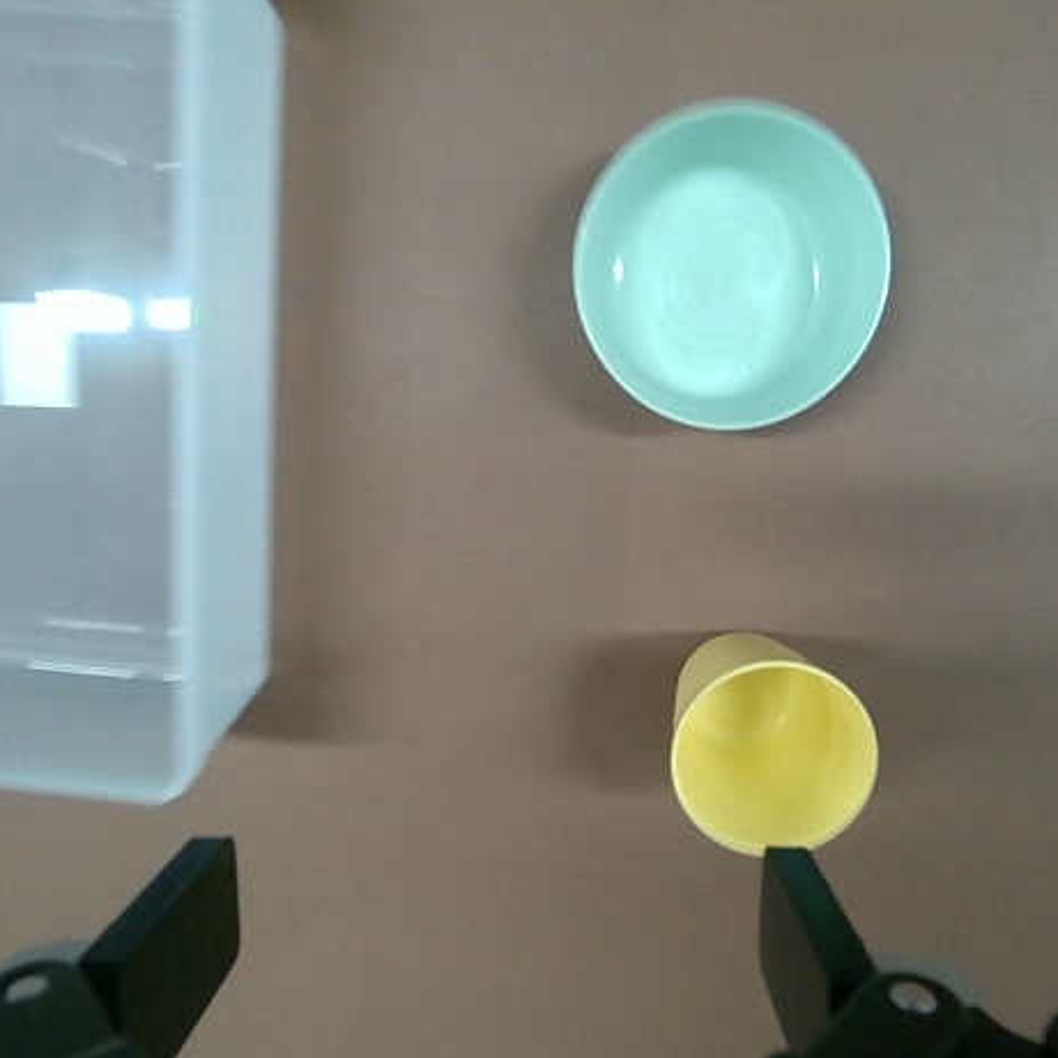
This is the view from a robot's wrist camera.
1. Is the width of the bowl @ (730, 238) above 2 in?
Yep.
